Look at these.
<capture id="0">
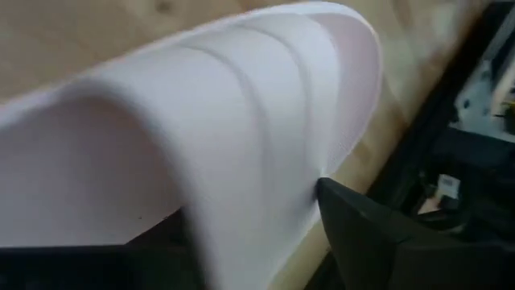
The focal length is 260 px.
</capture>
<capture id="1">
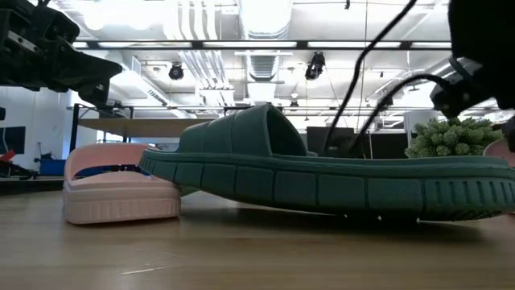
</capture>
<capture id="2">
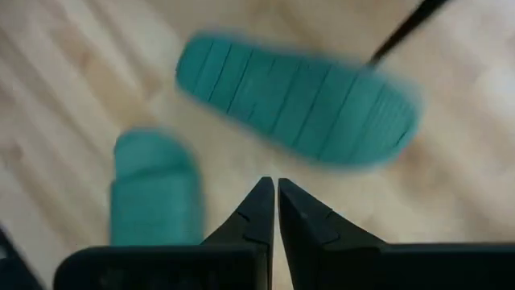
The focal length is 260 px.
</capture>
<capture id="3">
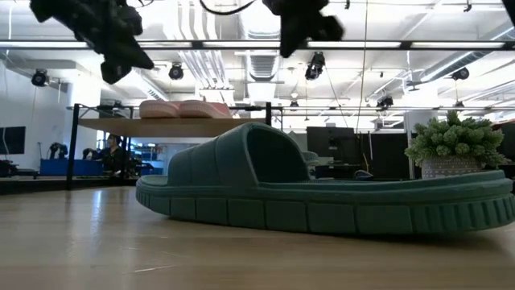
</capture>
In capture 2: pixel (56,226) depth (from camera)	38 centimetres.
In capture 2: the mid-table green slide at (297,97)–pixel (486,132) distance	22 centimetres.
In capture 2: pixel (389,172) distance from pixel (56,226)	46 centimetres.
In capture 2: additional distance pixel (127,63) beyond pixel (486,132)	6 centimetres.
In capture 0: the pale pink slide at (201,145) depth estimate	7 centimetres.
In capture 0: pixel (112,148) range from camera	10 centimetres.
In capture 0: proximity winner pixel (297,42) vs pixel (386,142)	Pixel (297,42).
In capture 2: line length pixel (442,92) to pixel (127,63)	39 centimetres.
